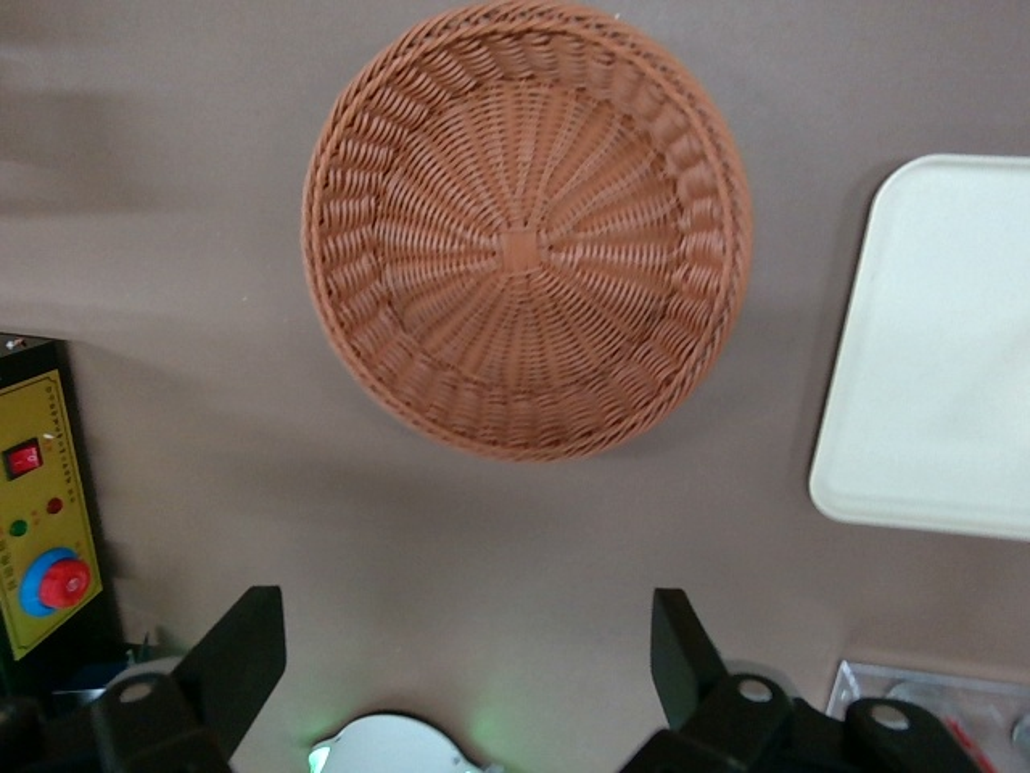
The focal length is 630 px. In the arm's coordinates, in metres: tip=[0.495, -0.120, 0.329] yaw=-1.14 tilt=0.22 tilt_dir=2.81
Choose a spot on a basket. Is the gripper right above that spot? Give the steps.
Basket: pixel (523, 242)
Spot straight below the gripper: (564, 329)
Gap right in the image ≈ -0.029 m
Gap up in the image ≈ 0.064 m
Image right, in the arm's axes = (cos(yaw), sin(yaw)) = (cos(-1.14), sin(-1.14)) = (0.418, -0.909)
Image up, in the arm's axes = (-sin(yaw), cos(yaw)) = (0.909, 0.418)
Move = gap right × image right + gap up × image up = -0.029 × (0.418, -0.909) + 0.064 × (0.909, 0.418) = (0.046, 0.053) m
Target = tip + move = (0.495, -0.120) + (0.046, 0.053) = (0.541, -0.067) m
Distance to move = √(0.046² + 0.053²) = 0.070 m
Lined up (within 0.02 m)? 0.070 ≥ 0.02, so no
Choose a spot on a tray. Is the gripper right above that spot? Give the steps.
Tray: pixel (942, 355)
Spot straight below the gripper: (564, 329)
Gap right in the image ≈ 0.269 m
Gap up in the image ≈ -0.014 m
Image right, in the arm's axes = (cos(yaw), sin(yaw)) = (cos(-1.14), sin(-1.14)) = (0.418, -0.909)
Image up, in the arm's axes = (-sin(yaw), cos(yaw)) = (0.909, 0.418)
Move = gap right × image right + gap up × image up = 0.269 × (0.418, -0.909) + (-0.014) × (0.909, 0.418) = (0.100, -0.250) m
Target = tip + move = (0.495, -0.120) + (0.100, -0.250) = (0.595, -0.370) m
Distance to move = √(0.100² + (-0.250)²) = 0.269 m
Lined up (within 0.02 m)? 0.269 ≥ 0.02, so no
